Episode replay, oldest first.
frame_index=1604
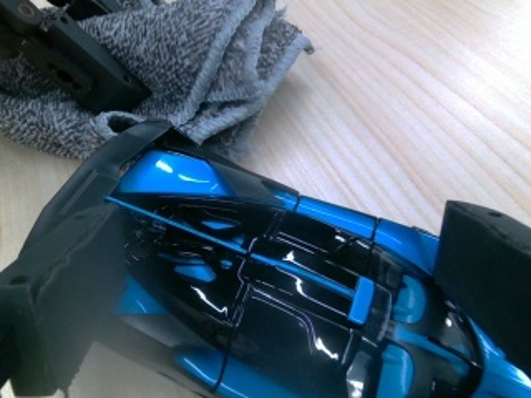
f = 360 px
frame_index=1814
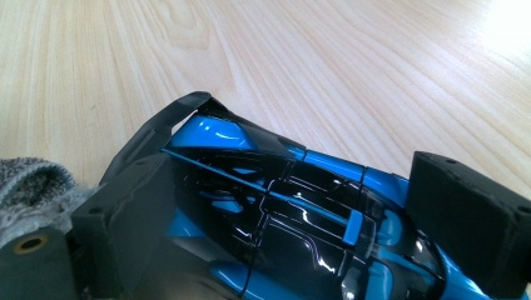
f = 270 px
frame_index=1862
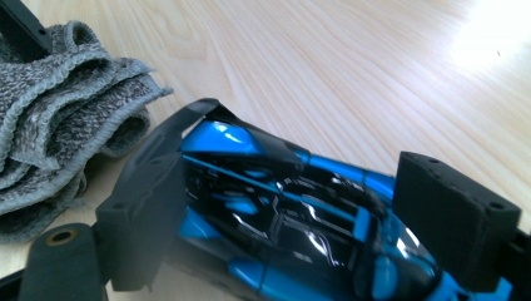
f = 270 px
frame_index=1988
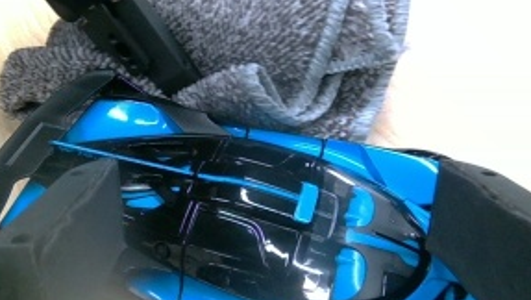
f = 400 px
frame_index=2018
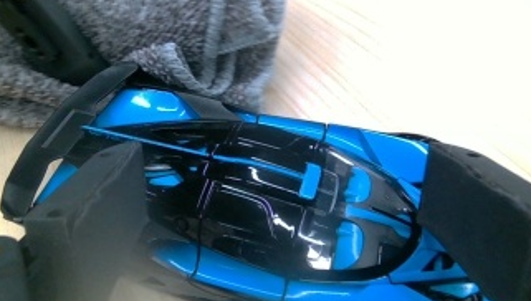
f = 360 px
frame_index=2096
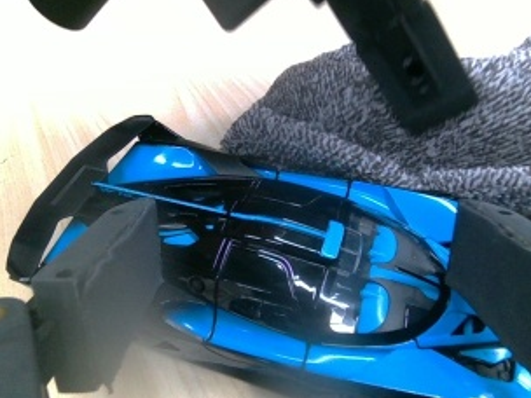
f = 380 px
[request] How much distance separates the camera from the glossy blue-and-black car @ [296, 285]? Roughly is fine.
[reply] 9 centimetres
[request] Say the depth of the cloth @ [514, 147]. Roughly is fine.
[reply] 11 centimetres
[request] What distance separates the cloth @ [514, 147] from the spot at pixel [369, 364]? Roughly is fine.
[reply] 8 centimetres
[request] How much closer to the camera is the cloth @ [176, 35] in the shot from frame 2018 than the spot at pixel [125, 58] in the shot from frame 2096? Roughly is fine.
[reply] 10 centimetres
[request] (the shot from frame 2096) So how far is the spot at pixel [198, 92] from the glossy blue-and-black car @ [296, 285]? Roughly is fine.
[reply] 14 centimetres
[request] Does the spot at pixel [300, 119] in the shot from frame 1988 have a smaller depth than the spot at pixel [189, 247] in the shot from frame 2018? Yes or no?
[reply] No
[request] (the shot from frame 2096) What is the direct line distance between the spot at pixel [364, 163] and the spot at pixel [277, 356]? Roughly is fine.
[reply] 7 centimetres
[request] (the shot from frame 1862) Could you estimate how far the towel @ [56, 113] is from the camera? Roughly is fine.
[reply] 10 centimetres
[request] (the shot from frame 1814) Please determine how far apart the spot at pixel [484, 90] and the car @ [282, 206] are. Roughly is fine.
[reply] 15 centimetres
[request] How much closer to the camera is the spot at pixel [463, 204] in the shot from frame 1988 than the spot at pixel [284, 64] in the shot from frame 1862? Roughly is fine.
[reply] 12 centimetres
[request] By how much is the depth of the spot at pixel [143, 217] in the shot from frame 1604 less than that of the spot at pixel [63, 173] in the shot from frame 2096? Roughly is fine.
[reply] 2 centimetres
